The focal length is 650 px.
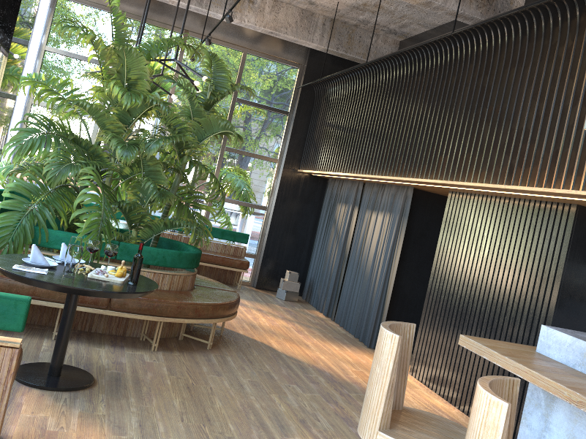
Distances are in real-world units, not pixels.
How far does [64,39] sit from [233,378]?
6.54 meters

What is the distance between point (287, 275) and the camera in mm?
10268

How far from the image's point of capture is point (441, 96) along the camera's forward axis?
21.5ft

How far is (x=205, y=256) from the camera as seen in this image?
10.0 metres

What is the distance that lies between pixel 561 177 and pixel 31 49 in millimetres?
7791

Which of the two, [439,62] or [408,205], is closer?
[439,62]

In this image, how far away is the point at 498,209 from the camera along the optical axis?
19.8 ft

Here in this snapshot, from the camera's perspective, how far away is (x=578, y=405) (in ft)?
8.68

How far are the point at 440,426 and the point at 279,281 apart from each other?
790cm

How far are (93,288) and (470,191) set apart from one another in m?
3.75

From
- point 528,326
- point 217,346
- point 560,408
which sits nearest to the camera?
point 560,408

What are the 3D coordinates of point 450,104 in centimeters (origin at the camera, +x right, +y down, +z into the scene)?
(154, -114, 625)

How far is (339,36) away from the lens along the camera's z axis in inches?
395

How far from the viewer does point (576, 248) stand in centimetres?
505

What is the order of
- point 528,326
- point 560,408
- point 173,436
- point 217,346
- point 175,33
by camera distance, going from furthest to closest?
point 175,33 > point 217,346 > point 528,326 > point 173,436 > point 560,408

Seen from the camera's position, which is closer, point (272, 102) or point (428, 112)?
point (428, 112)

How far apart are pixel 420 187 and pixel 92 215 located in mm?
3690

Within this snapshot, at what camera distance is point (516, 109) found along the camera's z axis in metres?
5.20

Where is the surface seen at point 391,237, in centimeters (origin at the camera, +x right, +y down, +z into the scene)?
(121, 22, 799)

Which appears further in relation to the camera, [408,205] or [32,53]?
[32,53]

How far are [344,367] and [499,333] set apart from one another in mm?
1752

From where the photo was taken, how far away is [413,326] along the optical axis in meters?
3.12

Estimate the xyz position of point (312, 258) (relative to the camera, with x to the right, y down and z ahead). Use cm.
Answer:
(32, 64, 1062)
